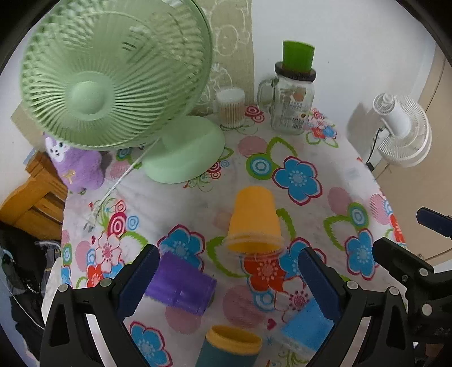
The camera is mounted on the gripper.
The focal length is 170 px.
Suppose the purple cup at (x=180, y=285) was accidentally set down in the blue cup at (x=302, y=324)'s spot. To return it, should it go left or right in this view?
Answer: Left.
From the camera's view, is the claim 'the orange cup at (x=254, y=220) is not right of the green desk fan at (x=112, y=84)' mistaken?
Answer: Yes.
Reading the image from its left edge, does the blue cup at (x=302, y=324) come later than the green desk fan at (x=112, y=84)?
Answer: Yes.
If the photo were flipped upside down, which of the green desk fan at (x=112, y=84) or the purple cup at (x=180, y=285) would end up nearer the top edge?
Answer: The purple cup.
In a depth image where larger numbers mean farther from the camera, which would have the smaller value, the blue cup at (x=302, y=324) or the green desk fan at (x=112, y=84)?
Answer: The green desk fan.
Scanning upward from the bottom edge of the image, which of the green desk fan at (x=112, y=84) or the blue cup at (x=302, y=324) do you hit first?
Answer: The blue cup.
